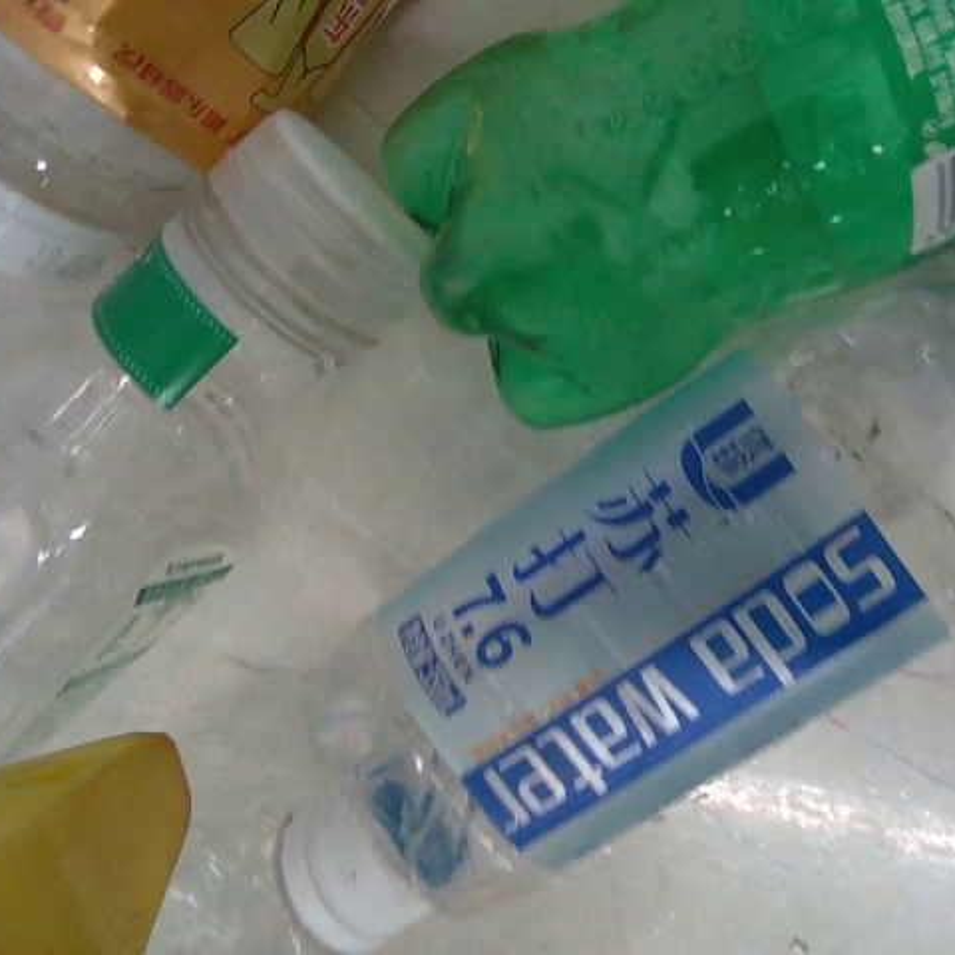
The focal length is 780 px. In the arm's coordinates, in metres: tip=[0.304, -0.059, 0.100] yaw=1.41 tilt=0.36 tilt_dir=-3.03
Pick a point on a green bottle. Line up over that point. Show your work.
Green bottle: pixel (739, 180)
Going straight down, the gripper lands at: (589, 693)
Offset right in the image ≈ 0.021 m
Offset up in the image ≈ 0.075 m
Image right, in the arm's axes = (cos(yaw), sin(yaw)) = (cos(1.41), sin(1.41)) = (0.160, 0.987)
Image up, in the arm's axes = (-sin(yaw), cos(yaw)) = (-0.987, 0.160)
Move = offset right × image right + offset up × image up = 0.021 × (0.160, 0.987) + 0.075 × (-0.987, 0.160) = (-0.071, 0.033) m
Target = tip + move = (0.304, -0.059) + (-0.071, 0.033) = (0.233, -0.026) m
Length of the move = √((-0.071)² + 0.033²) = 0.078 m
Already lined up (within 0.02 m)? 0.078 ≥ 0.02, so no
